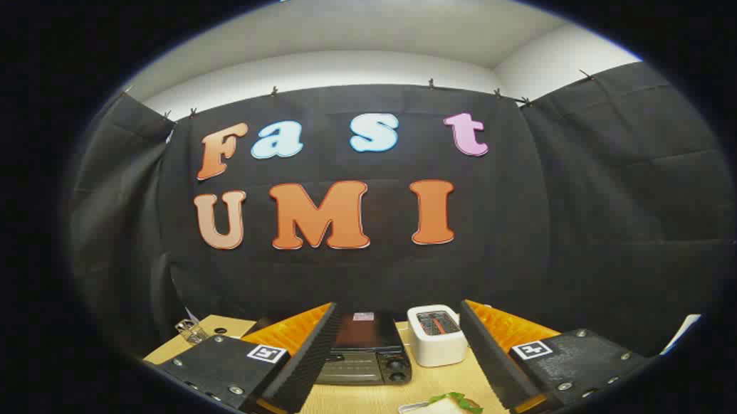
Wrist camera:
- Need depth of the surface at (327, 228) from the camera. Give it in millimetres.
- about 908 mm
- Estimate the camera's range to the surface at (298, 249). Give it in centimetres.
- about 90.0 cm
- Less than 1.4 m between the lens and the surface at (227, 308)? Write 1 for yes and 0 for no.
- 1
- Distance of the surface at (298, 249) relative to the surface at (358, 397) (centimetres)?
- about 67.1 cm
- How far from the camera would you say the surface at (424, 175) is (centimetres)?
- about 94.1 cm
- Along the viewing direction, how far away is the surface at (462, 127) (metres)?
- about 0.984 m
